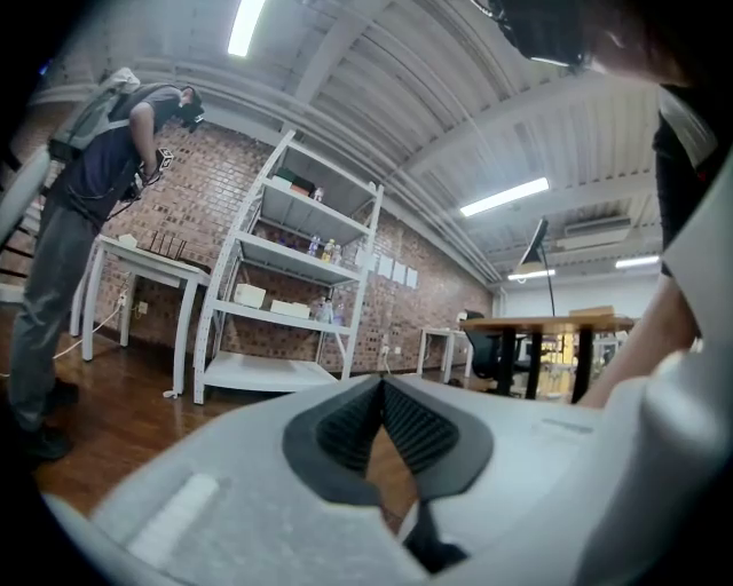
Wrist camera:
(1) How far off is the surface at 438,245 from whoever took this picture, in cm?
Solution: Depth: 301.7 centimetres.
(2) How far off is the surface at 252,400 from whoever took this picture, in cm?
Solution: Around 86.5 centimetres.
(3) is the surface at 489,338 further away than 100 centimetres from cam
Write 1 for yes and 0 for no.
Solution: 1
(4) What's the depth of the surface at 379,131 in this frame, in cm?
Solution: About 163.3 centimetres from the camera.
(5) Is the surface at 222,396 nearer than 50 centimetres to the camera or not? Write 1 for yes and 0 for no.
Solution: 0
